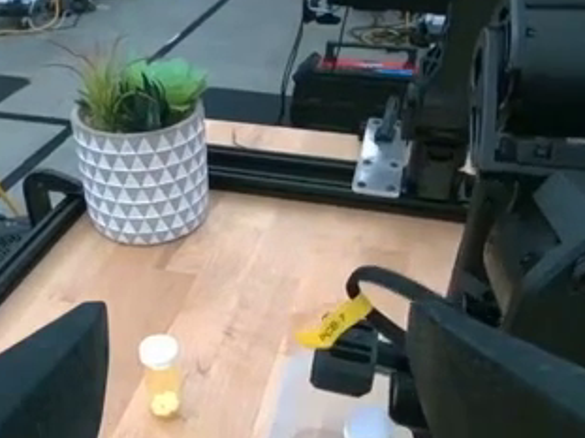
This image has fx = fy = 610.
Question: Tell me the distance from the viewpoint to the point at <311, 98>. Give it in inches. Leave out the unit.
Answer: 83.8

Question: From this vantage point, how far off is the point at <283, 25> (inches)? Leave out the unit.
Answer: 159.4

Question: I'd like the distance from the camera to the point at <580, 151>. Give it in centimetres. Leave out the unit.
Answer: 25.4

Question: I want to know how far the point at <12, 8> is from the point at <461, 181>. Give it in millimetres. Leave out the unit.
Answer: 4216

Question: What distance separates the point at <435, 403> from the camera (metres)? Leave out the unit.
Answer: 0.100

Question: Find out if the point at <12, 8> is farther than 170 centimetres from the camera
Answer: yes

